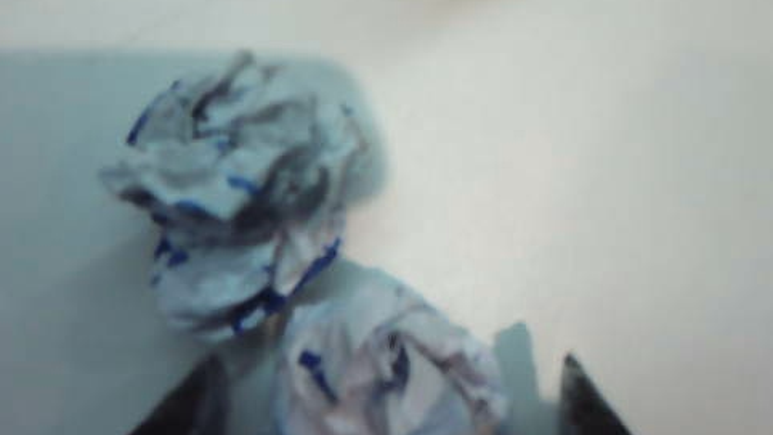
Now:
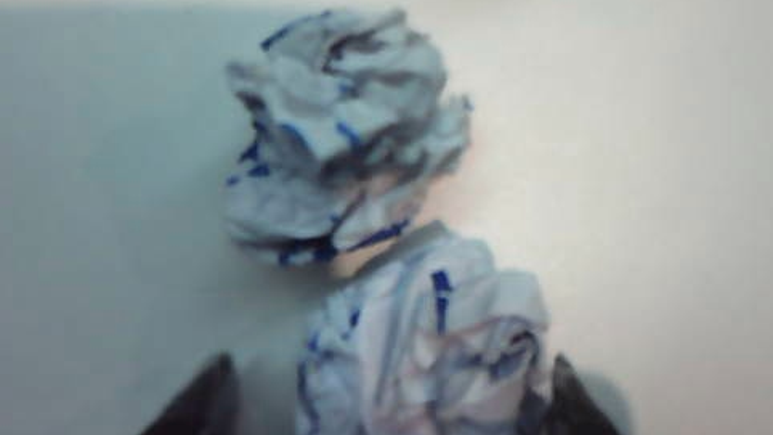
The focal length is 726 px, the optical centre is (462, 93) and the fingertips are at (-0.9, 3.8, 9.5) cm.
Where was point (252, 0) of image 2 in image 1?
[160, 46]
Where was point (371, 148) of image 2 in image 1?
[271, 187]
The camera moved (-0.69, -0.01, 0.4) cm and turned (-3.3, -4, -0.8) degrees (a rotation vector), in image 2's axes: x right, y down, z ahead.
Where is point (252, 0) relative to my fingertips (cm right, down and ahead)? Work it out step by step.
Match in image 1: (160, 46)
Lens distortion: small
With the camera's turn undone = (160, 46) rotated by (3.3, 4, 0.8) degrees = (217, 2)
Parallax in x = 217 - 252 = -35 px
Pixels from centre = 217 - 462 = -245 px
Depth = (focal length * move right - pixels from centre * move ahead) / parallax = (726 * (-0.69) - (-245) * 0.4) / (-35) = (-500.94 - (-98)) / (-35) = -402.94 / (-35) = 11.5 cm
Right of the camera = (x - centre x) * depth / focal length = (252 - 462) * 11.5 / 726 = -3.3 cm
Down from the camera = (y - centre y) * depth / focal length = (0 - 93) * 11.5 / 726 = -1.5 cm
From the fingertips = (right, down, depth) - fingertips = (-3.3, -1.5, 11.5) - (-0.9, 3.8, 9.5) = (-2.4, -5.3, 2.0) cm
Is that point where the fingertips would close? no
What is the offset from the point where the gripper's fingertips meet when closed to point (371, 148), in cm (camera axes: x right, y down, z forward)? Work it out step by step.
Match in image 1: (271, 187)
Lens distortion: small
With the camera's turn undone = (271, 187) rotated by (3.3, 4, 0.8) degrees = (324, 141)
Parallax in x = 324 - 371 = -47 px
Pixels from centre = 324 - 462 = -138 px
Depth = (focal length * move right - pixels from centre * move ahead) / parallax = (726 * (-0.69) - (-138) * 0.4) / (-47) = (-500.94 - (-55.2)) / (-47) = -445.74 / (-47) = 9.5 cm
Right of the camera = (x - centre x) * depth / focal length = (371 - 462) * 9.5 / 726 = -1.2 cm
Down from the camera = (y - centre y) * depth / focal length = (148 - 93) * 9.5 / 726 = 0.7 cm
From the fingertips = (right, down, depth) - fingertips = (-1.2, 0.7, 9.5) - (-0.9, 3.8, 9.5) = (-0.3, -3.1, 0.0) cm
Is that point where the fingertips would close? no
